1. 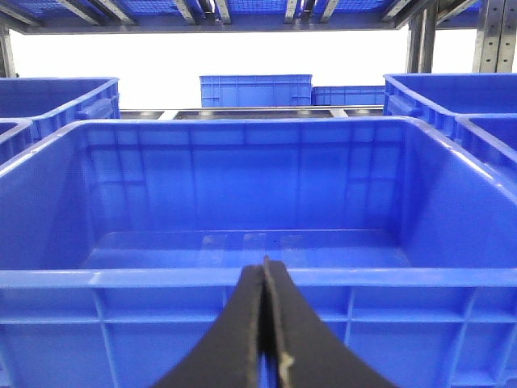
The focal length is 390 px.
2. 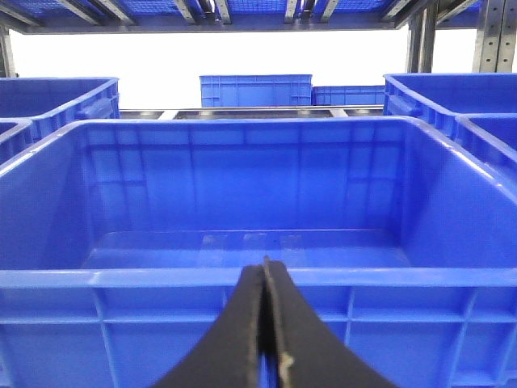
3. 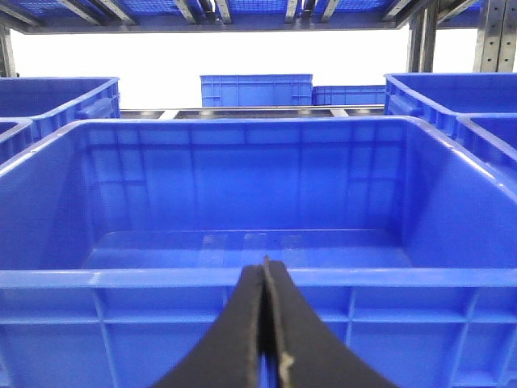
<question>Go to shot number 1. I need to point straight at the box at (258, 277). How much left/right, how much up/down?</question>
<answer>left 0.002 m, then up 0.013 m</answer>
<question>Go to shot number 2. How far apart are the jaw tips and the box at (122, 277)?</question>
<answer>0.119 m</answer>
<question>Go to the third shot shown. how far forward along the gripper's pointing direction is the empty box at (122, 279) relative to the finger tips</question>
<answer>0.079 m</answer>
